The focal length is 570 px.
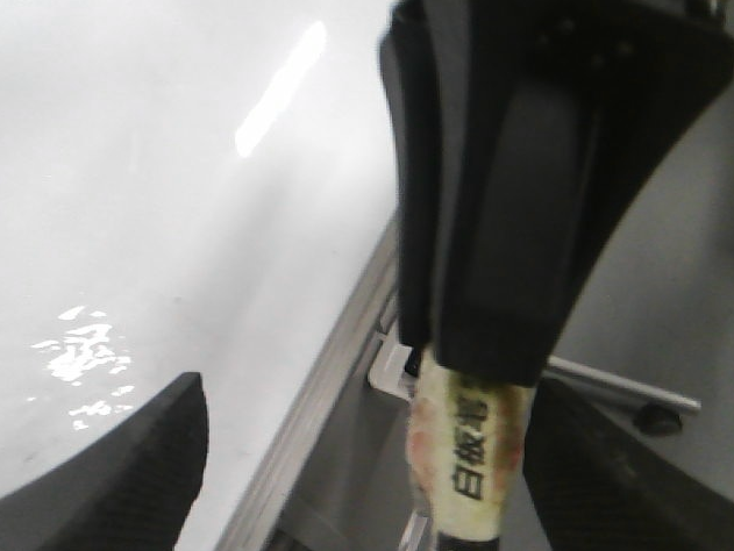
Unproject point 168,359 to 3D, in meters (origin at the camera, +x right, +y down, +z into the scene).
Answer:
(-0.076, 0.032, 0.221)

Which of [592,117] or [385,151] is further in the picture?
[385,151]

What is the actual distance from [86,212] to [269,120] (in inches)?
3.46

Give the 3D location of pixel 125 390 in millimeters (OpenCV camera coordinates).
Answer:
(-88, 41, 212)

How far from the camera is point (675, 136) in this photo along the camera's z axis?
0.097m

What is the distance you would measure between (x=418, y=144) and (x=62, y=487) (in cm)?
8.8

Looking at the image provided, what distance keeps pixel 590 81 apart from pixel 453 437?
74mm

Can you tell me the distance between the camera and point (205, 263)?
0.233 metres

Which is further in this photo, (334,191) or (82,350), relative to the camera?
(334,191)

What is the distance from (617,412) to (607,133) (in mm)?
1210

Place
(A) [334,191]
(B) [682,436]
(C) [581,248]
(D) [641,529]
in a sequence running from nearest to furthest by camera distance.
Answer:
1. (D) [641,529]
2. (C) [581,248]
3. (A) [334,191]
4. (B) [682,436]

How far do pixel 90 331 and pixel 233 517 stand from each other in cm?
8.9

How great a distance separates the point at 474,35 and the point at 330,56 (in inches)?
8.10

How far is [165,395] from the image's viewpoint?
99 mm

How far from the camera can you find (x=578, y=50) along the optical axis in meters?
0.090

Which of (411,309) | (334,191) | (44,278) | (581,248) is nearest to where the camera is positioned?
(581,248)

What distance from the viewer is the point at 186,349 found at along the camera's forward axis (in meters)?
0.225

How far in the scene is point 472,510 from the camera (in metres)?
0.127

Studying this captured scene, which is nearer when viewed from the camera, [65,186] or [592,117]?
[592,117]

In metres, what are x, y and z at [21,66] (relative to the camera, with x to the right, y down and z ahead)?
(-0.125, -0.076, 0.207)

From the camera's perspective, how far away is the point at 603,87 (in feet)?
0.303

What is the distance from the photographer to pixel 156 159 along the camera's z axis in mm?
228

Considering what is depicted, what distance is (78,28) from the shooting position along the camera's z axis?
21.9cm
